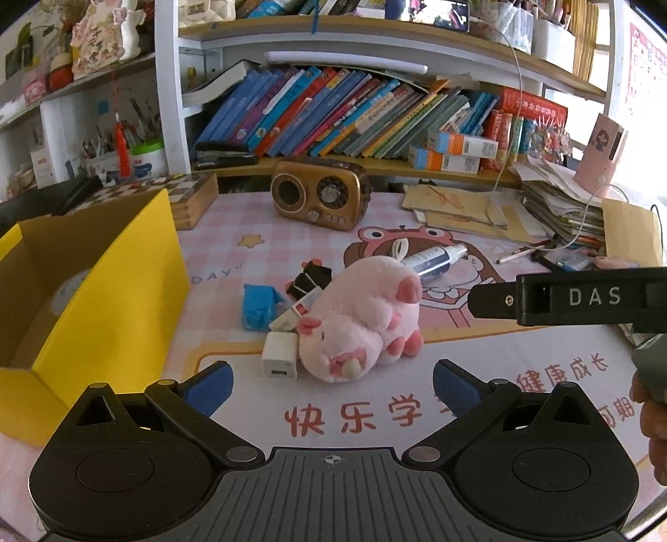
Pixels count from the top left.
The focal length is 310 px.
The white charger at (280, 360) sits 222 millimeters from the camera.
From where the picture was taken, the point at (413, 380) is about 236 millimeters away.
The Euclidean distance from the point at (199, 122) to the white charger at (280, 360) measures 554 millimeters.
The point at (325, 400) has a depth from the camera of 220 millimeters.
